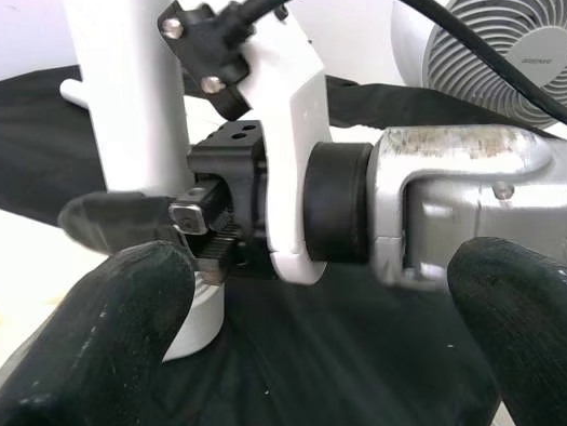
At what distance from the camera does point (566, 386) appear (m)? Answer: 0.063 meters.
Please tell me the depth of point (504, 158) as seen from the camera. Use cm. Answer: 12.9 centimeters.
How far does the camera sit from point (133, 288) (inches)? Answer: 2.9 inches.
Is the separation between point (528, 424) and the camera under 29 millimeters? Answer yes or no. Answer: No.
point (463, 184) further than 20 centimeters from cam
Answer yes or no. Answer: No.
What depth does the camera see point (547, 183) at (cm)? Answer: 12.6 centimeters.
